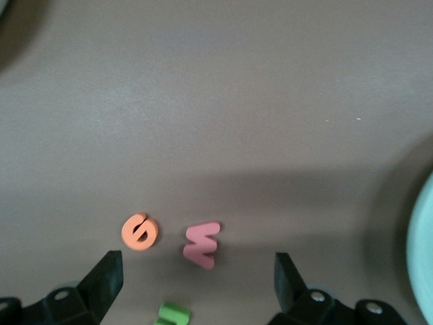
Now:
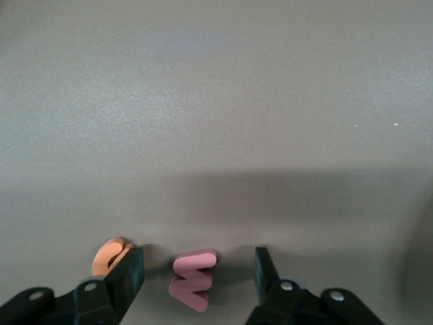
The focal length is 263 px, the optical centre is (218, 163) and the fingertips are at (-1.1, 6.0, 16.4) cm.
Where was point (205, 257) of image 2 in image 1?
[211, 226]
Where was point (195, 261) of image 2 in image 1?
[203, 230]
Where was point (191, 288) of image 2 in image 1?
[201, 251]
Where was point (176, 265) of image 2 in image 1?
[189, 233]
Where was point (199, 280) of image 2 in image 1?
[206, 244]
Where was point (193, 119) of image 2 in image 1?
[199, 117]
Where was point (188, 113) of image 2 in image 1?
[195, 113]
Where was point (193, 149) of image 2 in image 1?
[199, 142]
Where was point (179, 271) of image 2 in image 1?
[191, 237]
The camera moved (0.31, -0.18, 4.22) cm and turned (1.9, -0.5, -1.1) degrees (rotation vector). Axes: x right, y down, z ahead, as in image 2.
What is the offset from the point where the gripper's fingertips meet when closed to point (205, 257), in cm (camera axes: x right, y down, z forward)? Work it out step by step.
Same point in image 1: (211, 226)
Lens distortion: small
With the camera's turn undone = (211, 226) rotated by (-1.9, 0.5, 1.1) degrees = (212, 235)
Shift in y = 235 - 257 = -22 px
Pixels from centre = 235 - 163 = 72 px
Depth = (focal length · move down - pixels from centre · move ahead) / shift = (263 · (-0.18) - 72 · 4.22) / (-22) = (-47.34 - 303.84) / (-22) = -351.18 / (-22) = 16.0 cm
Right of the camera = (x - centre x) · depth / focal length = (205 - 218) · 16.0 / 263 = -0.8 cm
Down from the camera = (y - centre y) · depth / focal length = (257 - 163) · 16.0 / 263 = 5.7 cm
From the fingertips = (right, down, depth) - fingertips = (-0.8, 5.7, 16.0) - (-1.1, 6.0, 16.4) = (0.3, -0.3, -0.4) cm
Would closing now pinch that exact spot? yes
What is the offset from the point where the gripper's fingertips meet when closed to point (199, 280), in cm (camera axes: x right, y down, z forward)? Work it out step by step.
Same point in image 1: (206, 244)
Lens distortion: small
With the camera's turn undone = (206, 244) rotated by (-1.9, 0.5, 1.1) degrees = (207, 253)
Shift in y = 253 - 280 = -27 px
Pixels from centre = 253 - 163 = 90 px
Depth = (focal length · move down - pixels from centre · move ahead) / shift = (263 · (-0.18) - 90 · 4.22) / (-27) = (-47.34 - 379.8) / (-27) = -427.14 / (-27) = 15.8 cm
Right of the camera = (x - centre x) · depth / focal length = (199 - 218) · 15.8 / 263 = -1.1 cm
Down from the camera = (y - centre y) · depth / focal length = (280 - 163) · 15.8 / 263 = 7.0 cm
From the fingertips = (right, down, depth) - fingertips = (-1.1, 7.0, 15.8) - (-1.1, 6.0, 16.4) = (0.0, 1.0, -0.6) cm
Would closing now pinch that exact spot? maybe
